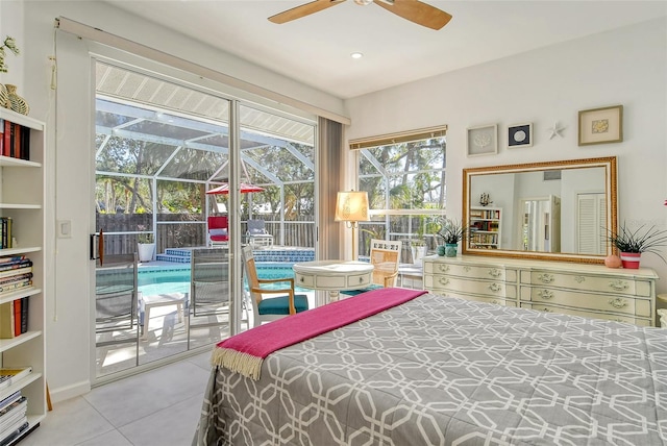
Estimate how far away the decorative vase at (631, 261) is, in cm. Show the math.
Edge pixels: (620, 257), (640, 257)
Actual size ≈ 15.7 cm
Apparent size = 640 - 620 = 20 px
Focal length ≈ 360 px
Distance = focal length · actual size / apparent size = 360 · 15.7 / 20 = 282.6 cm
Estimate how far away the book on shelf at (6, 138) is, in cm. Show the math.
Edge pixels: (7, 120), (5, 156)
Actual size ≈ 19.2 cm
Apparent size = √((7 - 5)² + (156 - 120)²) = 36 px
Distance = focal length · actual size / apparent size = 360 · 19.2 / 36 = 192.0 cm
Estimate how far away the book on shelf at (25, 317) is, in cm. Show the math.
Edge pixels: (24, 297), (24, 333)
Actual size ≈ 20.7 cm
Apparent size = 333 - 297 = 36 px
Distance = focal length · actual size / apparent size = 360 · 20.7 / 36 = 207.0 cm
